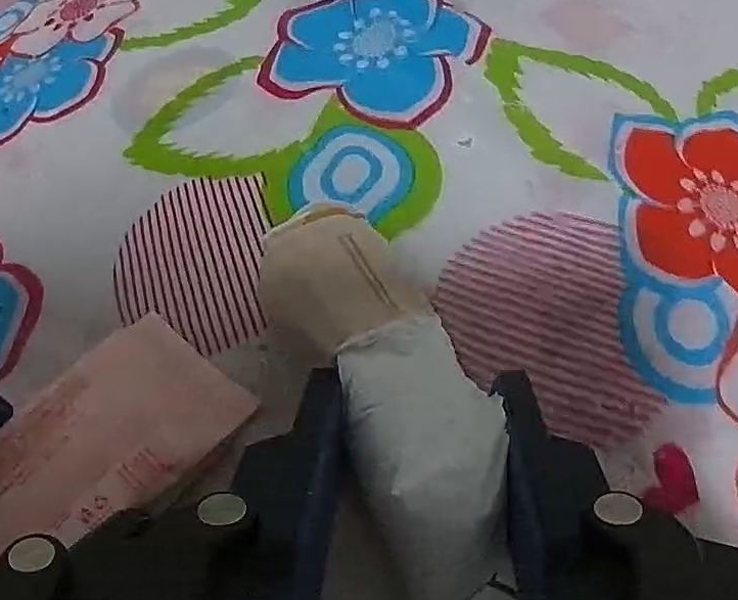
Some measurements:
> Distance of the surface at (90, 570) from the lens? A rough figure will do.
Approx. 7 cm.
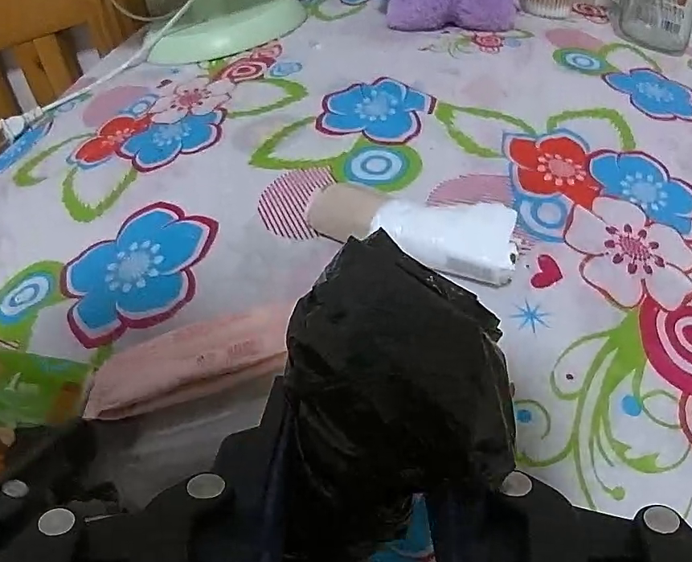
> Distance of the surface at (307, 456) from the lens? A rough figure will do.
Approx. 9 cm.
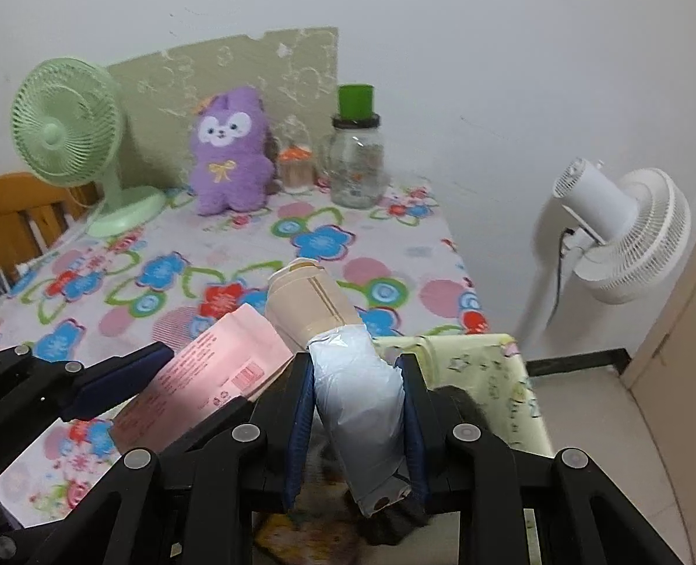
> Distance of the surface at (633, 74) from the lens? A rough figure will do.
Approx. 48 cm.
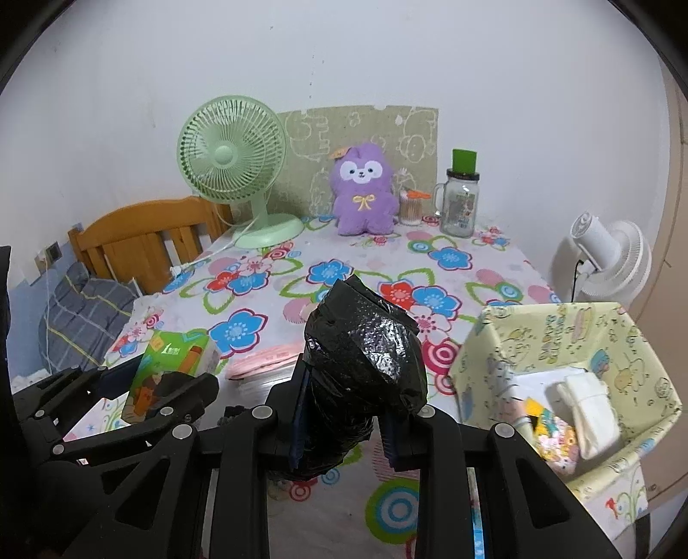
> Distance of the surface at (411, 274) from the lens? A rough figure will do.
Approx. 42 cm.
